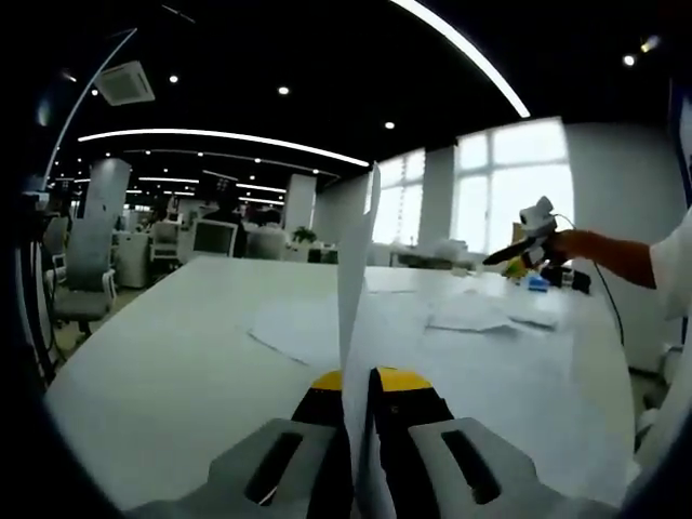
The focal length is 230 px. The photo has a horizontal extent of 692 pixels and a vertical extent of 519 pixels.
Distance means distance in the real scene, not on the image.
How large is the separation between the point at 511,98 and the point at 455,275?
1.968 meters

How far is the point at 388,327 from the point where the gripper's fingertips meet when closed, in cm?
21.6

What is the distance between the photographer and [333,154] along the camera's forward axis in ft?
13.195

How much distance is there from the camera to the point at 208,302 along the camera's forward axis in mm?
307

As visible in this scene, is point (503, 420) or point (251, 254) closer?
point (503, 420)

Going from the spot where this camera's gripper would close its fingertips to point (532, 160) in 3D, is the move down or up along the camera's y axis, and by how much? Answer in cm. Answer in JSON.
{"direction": "up", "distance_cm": 126.6}

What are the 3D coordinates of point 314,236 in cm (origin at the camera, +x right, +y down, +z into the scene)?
(-89.2, -41.4, 377.1)

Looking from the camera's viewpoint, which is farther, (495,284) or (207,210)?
(207,210)

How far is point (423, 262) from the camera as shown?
2.928 m

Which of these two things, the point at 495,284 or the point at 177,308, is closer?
the point at 177,308

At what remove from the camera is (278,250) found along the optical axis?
238.5cm

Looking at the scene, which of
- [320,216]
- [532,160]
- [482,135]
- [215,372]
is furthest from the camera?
[320,216]

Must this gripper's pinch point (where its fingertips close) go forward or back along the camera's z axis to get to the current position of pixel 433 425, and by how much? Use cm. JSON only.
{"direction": "back", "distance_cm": 6.1}

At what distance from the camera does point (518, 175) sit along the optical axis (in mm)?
2218

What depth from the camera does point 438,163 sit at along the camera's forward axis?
10.746ft

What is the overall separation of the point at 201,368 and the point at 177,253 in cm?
341.5

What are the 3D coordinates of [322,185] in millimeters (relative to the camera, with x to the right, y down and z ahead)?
(-1380, -2352, 6770)

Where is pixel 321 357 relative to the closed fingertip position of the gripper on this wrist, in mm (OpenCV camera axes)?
(-44, 48, 91)

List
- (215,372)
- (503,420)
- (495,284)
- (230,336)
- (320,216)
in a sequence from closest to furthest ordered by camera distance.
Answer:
(503,420) < (215,372) < (230,336) < (495,284) < (320,216)

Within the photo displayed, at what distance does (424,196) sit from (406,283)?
3057 millimetres

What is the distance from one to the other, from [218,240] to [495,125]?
3.638m

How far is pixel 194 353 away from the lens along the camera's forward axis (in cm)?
16.0

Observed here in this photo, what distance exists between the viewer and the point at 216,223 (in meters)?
1.686

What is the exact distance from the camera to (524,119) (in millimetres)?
2004

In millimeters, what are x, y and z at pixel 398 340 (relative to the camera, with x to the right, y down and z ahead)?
(41, 104, 285)

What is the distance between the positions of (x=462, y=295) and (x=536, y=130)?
2834 millimetres

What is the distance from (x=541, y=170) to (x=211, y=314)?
3046 mm
